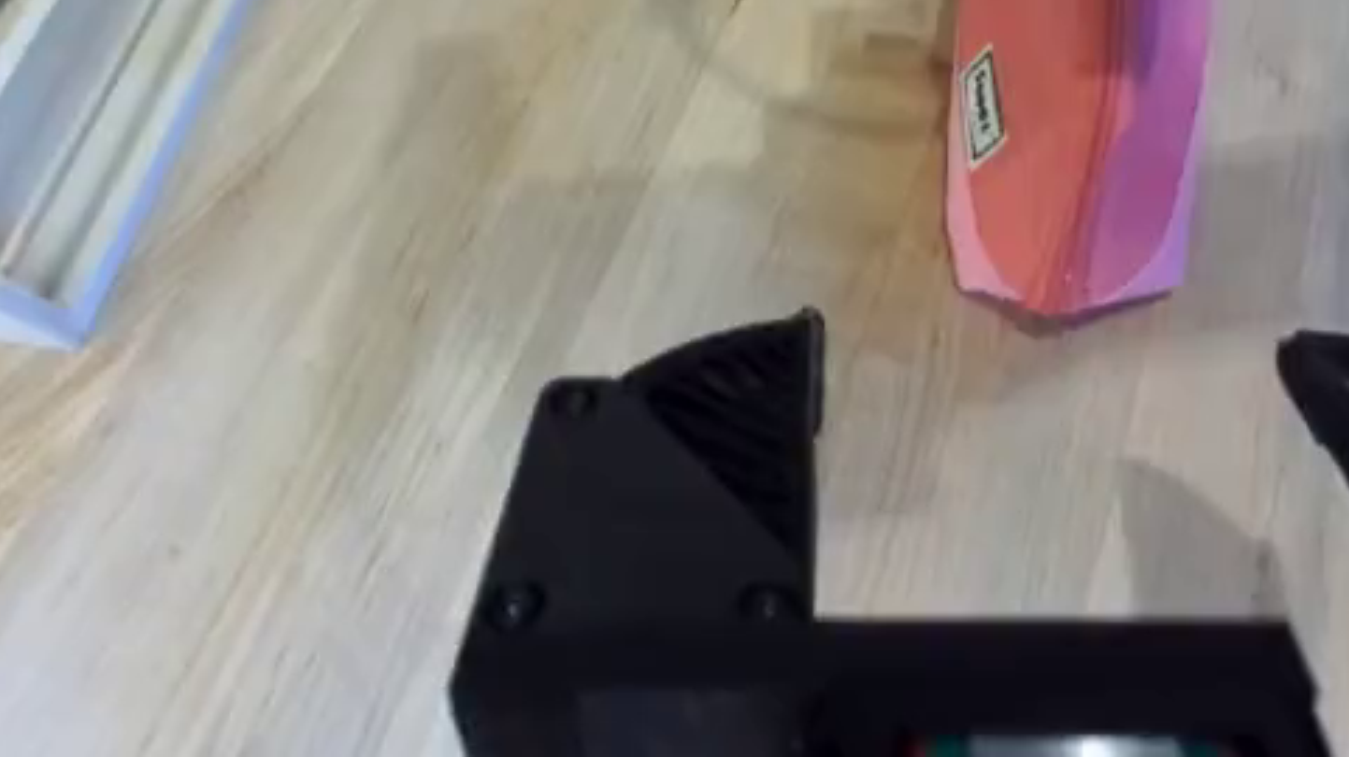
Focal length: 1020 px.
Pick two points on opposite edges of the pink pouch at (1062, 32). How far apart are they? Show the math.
Physical size ≈ 8.2 cm
Edges: (957, 32), (1207, 32)
Apparent size = 1207 − 957 = 250 px
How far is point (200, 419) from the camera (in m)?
0.334
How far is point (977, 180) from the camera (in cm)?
33.3
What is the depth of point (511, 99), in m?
0.388
